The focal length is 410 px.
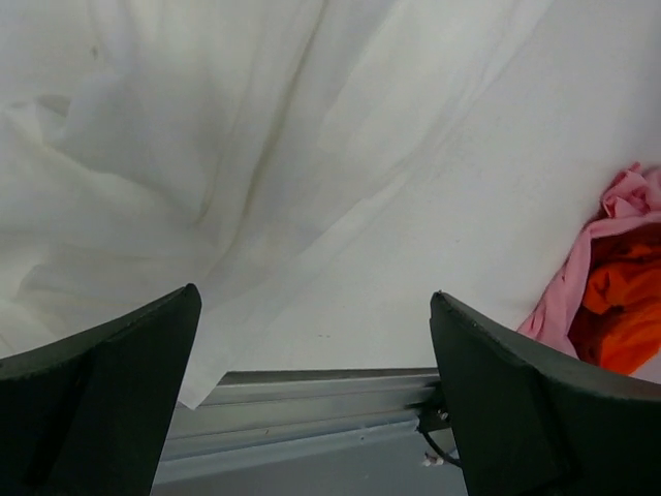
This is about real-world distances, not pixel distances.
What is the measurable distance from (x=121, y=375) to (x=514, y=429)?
8.9 cm

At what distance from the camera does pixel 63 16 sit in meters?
0.151

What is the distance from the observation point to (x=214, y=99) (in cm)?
19.2

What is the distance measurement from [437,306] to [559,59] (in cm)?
26.8

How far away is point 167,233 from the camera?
0.210 meters

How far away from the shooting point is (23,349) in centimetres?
20.1

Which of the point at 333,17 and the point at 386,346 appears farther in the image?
the point at 386,346

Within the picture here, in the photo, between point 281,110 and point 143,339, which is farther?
point 281,110

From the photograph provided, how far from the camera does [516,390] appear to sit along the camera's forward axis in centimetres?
8.0

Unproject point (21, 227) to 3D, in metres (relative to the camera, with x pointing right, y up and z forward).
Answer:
(-0.136, 0.010, 0.177)

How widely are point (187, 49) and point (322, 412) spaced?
30.3cm

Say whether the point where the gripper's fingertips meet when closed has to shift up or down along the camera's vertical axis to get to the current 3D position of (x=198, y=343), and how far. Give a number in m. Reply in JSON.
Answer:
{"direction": "down", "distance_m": 0.041}

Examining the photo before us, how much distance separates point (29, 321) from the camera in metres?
0.197

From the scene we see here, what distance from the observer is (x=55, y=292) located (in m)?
0.197

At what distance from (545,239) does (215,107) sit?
370mm

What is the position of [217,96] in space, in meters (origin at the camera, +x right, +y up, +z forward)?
(-0.053, 0.074, 0.192)

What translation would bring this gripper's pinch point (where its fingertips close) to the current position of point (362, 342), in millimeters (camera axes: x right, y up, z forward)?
(34, -60, 194)

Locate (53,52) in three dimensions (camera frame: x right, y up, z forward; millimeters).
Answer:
(-107, 77, 155)

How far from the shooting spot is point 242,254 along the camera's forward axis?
0.238 metres

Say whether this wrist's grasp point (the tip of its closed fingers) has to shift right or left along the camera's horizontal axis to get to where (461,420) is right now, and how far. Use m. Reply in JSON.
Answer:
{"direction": "right", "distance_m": 0.043}

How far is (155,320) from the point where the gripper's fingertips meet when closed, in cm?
5.6

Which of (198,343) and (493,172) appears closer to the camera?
(198,343)

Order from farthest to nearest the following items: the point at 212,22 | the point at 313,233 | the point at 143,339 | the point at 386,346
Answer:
1. the point at 386,346
2. the point at 313,233
3. the point at 212,22
4. the point at 143,339

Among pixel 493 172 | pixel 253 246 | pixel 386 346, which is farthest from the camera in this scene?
pixel 386 346

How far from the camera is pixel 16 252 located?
0.180 meters

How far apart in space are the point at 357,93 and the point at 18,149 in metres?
0.165

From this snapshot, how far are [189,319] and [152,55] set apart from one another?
11.5 cm
